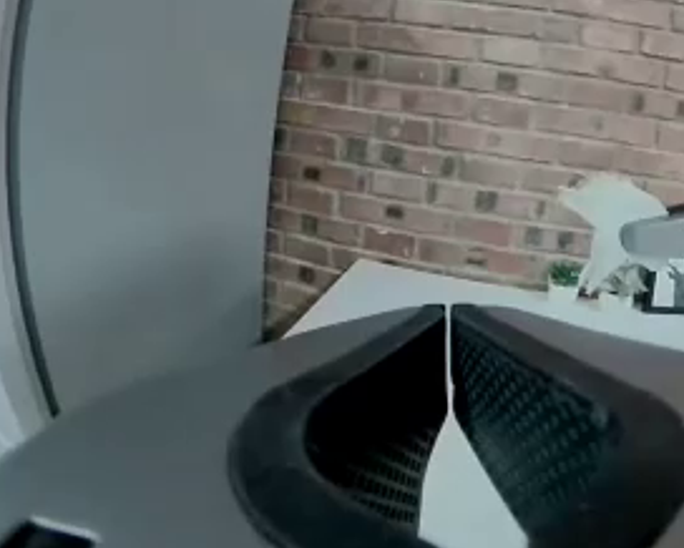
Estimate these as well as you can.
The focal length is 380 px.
In three-dimensional space, how far apart are the point at (308, 147) and the tall grey cabinet located at (147, 66)?
A. 295 millimeters
B. 594 millimeters
C. 419 millimeters
D. 843 millimeters
Answer: C. 419 millimeters
In the actual world, the point at (104, 89) is how far from the point at (235, 292)?
A. 457 millimeters
B. 252 millimeters
C. 829 millimeters
D. 1503 millimeters
Answer: A. 457 millimeters
Which has more distance from the camera: the point at (443, 41) or the tall grey cabinet located at (147, 66)?
A. the tall grey cabinet located at (147, 66)
B. the point at (443, 41)
Answer: B. the point at (443, 41)
How far is the point at (235, 292) from where the picture was taken?
A. 762 millimeters
B. 477 millimeters
Answer: A. 762 millimeters
